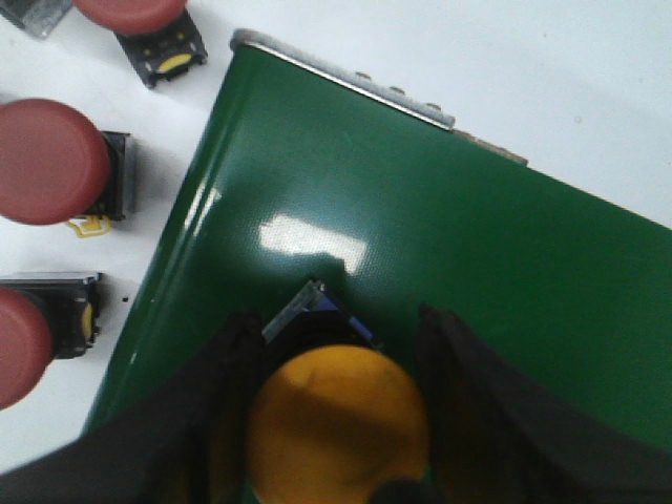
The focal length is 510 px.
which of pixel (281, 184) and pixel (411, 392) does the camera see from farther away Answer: pixel (281, 184)
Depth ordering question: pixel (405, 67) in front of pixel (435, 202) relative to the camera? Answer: no
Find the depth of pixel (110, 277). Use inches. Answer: 8.8 inches
